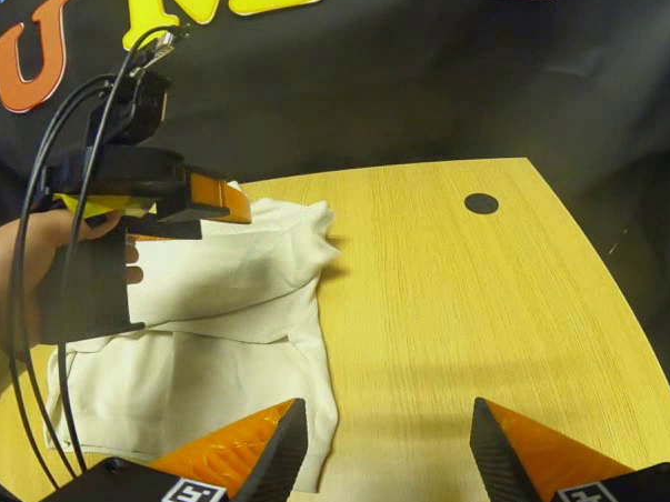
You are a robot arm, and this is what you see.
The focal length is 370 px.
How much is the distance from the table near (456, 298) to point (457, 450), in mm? Somewhere around 203 mm.
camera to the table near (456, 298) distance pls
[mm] Estimated at 402 mm.
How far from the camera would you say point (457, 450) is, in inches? 10.4 in from the camera.
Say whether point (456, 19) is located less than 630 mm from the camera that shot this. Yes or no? yes
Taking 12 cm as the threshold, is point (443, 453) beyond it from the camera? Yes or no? yes
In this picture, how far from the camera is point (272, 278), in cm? Estimated at 44.7 cm.
